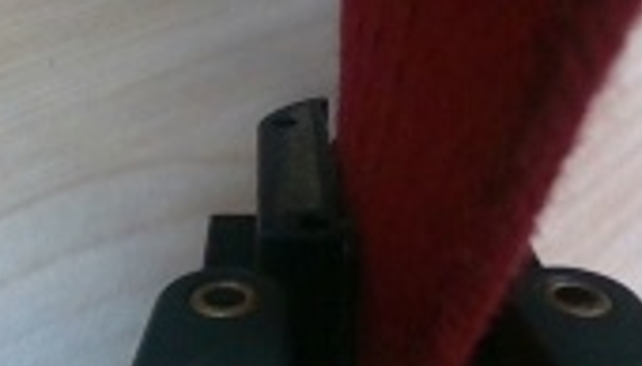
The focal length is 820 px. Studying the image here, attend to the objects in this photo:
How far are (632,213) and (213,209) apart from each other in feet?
0.28

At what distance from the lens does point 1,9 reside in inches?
6.93

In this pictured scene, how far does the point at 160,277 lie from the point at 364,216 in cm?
7.2

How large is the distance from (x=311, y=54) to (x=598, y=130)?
6.4cm

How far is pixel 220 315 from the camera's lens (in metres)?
0.07

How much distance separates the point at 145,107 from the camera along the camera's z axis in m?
0.17

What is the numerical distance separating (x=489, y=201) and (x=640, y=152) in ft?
0.41

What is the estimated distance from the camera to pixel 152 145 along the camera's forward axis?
16.2 cm

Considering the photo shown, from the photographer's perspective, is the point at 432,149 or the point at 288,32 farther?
the point at 288,32

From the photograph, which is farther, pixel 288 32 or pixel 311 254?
pixel 288 32

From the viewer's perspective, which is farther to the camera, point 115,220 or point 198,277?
point 115,220

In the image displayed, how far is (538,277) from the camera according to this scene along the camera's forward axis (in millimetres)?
81

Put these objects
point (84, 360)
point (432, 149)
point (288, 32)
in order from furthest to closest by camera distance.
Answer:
1. point (288, 32)
2. point (84, 360)
3. point (432, 149)

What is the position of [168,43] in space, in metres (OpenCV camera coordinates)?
(-0.034, -0.031, 0.177)

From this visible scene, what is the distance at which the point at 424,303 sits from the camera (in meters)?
0.07

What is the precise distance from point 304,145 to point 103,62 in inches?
3.24

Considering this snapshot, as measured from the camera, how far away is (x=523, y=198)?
0.211ft

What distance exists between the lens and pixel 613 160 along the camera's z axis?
0.578 feet

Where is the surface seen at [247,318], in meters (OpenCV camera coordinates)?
(-0.007, 0.012, 0.073)

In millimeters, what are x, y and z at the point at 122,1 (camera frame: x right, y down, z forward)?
(-45, -41, 182)

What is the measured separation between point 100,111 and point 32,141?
0.01m

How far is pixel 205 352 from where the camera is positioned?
0.07m

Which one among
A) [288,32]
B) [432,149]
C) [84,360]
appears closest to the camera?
[432,149]
